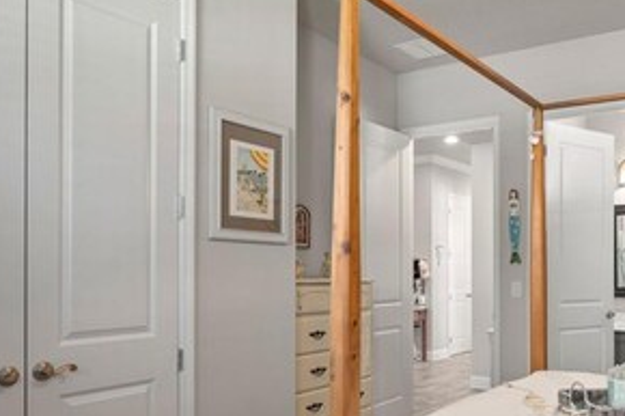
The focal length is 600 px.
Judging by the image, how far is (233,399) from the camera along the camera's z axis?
274cm

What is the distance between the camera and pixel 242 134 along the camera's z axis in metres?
2.89

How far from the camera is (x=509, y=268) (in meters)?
4.32

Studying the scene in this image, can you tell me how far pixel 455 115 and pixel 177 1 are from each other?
260 cm

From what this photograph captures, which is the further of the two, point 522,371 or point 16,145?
point 522,371

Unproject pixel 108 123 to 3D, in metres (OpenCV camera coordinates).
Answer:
(-0.72, -0.29, 2.44)

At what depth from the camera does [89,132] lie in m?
2.38

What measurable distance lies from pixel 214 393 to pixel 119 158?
104 cm

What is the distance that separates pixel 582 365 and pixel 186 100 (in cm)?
323

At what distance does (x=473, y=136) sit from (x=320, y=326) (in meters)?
2.58

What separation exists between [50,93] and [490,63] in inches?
127

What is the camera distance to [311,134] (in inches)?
165

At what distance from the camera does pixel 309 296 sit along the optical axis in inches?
137

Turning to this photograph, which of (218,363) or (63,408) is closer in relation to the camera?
(63,408)

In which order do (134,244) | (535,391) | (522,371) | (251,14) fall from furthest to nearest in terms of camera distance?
1. (522,371)
2. (251,14)
3. (134,244)
4. (535,391)

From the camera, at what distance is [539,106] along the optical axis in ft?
8.85

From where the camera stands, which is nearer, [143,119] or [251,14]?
[143,119]

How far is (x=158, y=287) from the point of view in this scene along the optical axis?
2512mm

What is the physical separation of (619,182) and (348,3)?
176 inches

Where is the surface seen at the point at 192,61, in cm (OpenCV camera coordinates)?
(-46, -59, 272)

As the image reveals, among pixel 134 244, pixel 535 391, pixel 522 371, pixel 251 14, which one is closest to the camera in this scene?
pixel 535 391

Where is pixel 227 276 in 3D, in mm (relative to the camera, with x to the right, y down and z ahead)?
(-354, 318, 2766)

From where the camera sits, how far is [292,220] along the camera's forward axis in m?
3.11
